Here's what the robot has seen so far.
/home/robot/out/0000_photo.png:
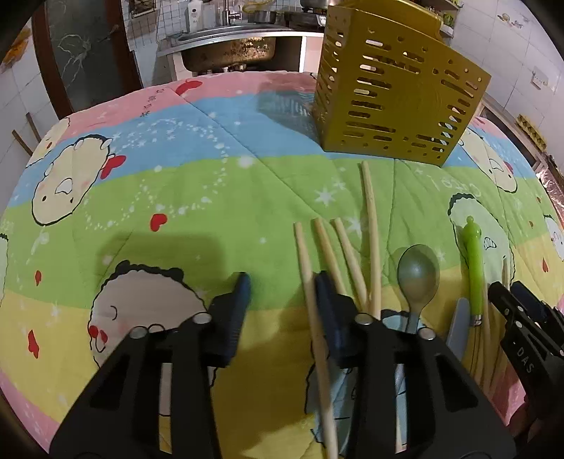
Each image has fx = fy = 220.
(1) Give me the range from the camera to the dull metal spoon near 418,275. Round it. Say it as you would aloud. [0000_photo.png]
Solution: Twelve centimetres
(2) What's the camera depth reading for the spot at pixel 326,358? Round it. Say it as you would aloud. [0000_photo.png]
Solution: Ten centimetres
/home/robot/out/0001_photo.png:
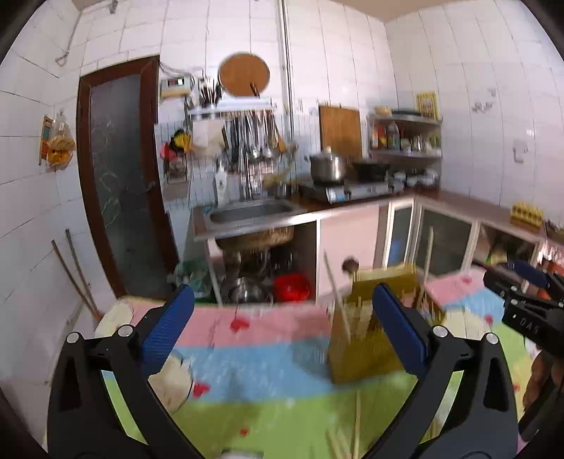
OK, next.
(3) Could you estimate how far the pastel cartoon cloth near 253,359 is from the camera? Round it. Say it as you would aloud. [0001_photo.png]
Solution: Thirty-two centimetres
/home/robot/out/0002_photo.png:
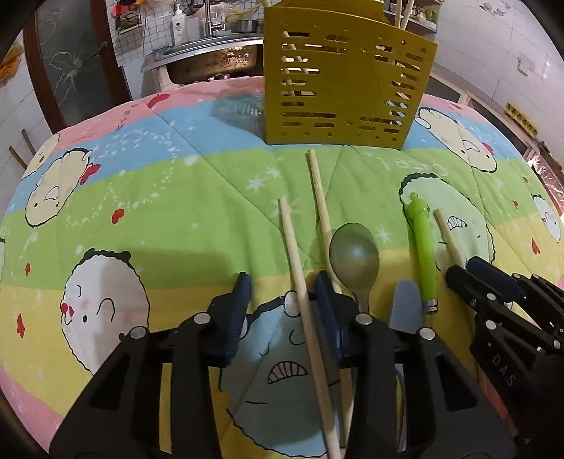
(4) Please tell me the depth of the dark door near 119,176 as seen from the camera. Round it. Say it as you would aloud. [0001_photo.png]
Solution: One hundred fifteen centimetres
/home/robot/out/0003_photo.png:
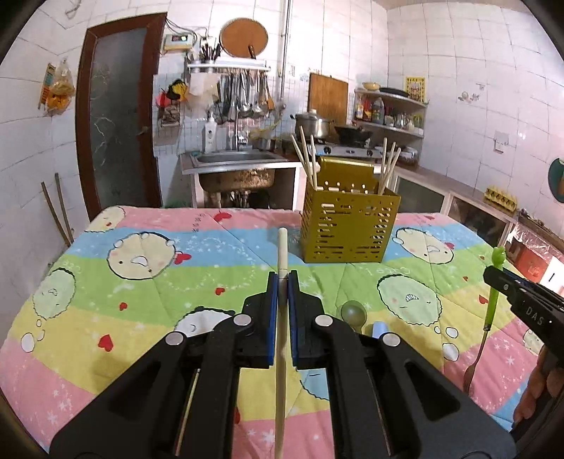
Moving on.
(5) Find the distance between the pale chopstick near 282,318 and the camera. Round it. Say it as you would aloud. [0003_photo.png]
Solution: Eleven centimetres
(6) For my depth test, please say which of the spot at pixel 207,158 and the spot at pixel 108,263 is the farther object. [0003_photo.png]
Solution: The spot at pixel 207,158
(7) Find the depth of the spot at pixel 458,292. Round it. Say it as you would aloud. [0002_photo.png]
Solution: Eleven centimetres
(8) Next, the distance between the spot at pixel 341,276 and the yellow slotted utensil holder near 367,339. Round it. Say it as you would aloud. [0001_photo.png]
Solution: One hundred twenty-seven centimetres
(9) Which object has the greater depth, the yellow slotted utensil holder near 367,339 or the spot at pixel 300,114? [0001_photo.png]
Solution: The spot at pixel 300,114
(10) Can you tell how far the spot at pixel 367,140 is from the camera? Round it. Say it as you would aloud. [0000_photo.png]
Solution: Eighteen centimetres
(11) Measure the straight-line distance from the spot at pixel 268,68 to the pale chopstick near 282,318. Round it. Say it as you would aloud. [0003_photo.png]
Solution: One hundred seventy centimetres
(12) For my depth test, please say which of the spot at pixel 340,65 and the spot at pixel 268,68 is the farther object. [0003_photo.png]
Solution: The spot at pixel 340,65
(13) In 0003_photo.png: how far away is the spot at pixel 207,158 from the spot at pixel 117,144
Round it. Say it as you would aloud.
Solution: Seventy-five centimetres
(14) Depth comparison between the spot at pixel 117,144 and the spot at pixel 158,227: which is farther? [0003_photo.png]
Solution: The spot at pixel 117,144
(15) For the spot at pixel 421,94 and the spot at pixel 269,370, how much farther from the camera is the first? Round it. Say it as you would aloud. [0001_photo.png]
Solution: One hundred twenty-seven centimetres
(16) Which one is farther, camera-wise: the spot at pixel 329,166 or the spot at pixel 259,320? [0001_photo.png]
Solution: The spot at pixel 329,166
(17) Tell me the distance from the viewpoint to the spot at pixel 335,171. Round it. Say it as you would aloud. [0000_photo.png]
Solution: Seventeen centimetres
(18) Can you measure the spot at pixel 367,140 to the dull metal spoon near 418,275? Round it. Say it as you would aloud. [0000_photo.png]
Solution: Twelve centimetres
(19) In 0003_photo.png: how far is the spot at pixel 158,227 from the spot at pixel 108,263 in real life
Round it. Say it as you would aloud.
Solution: Fifteen centimetres
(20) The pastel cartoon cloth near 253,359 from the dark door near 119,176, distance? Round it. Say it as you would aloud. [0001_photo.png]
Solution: One hundred forty-five centimetres
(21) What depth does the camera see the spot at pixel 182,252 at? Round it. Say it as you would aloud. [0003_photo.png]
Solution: Thirty-five centimetres
